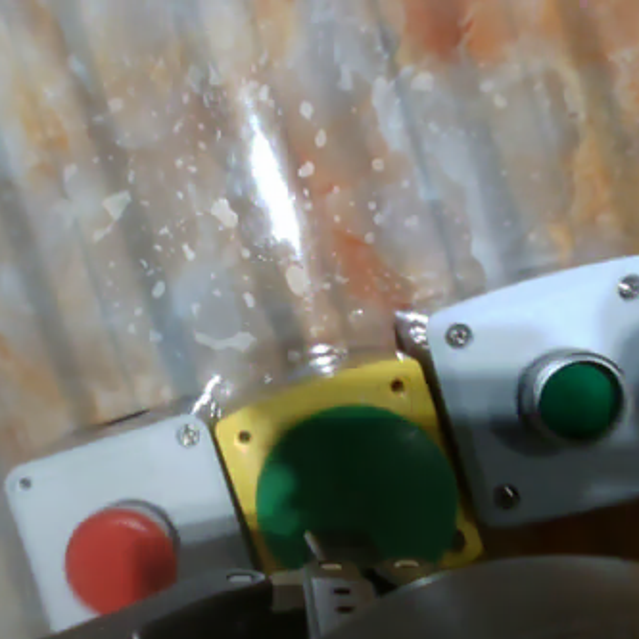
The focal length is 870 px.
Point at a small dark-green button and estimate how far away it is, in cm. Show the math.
Pixel: (584, 392)
Opposite edges: (538, 402), (622, 402)
Span in pixels = 622 - 538 = 84 px
Actual span: about 2.4 cm
Distance = focal length * actual span / span in pixels = 870 * 2.4 / 84 = 24.9 cm
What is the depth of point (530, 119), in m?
0.329
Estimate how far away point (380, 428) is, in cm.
26.0
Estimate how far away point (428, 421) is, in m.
0.275
